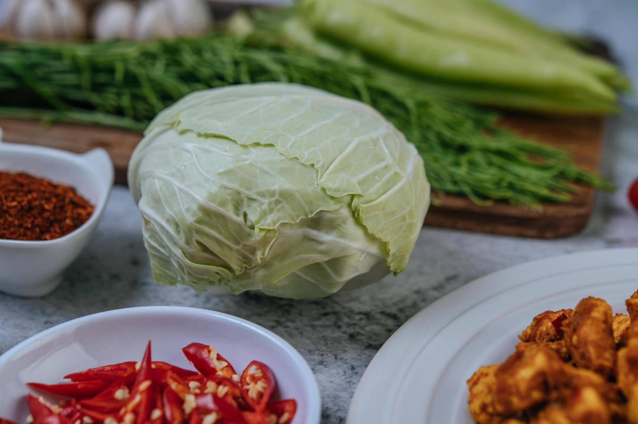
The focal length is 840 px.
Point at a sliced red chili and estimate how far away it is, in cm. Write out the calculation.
Location: (72, 388)
Endpoints: (27, 384), (104, 388)
Apparent size = sqrt((104 - 27)^2 + (388 - 384)^2) = 77 px
Physical size ≈ 3.1 cm
Distance from the camera = focal length * physical size / apparent size = 840 * 3.1 / 77 = 33.8 cm
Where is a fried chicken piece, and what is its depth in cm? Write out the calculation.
Location: (591, 336)
Endpoints: (585, 297), (597, 372)
Apparent size = sqrt((597 - 585)^2 + (372 - 297)^2) = 76 px
Physical size ≈ 2.9 cm
Distance from the camera = focal length * physical size / apparent size = 840 * 2.9 / 76 = 32.1 cm
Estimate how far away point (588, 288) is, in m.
0.402
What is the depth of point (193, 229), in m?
0.361
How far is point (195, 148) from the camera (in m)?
0.374
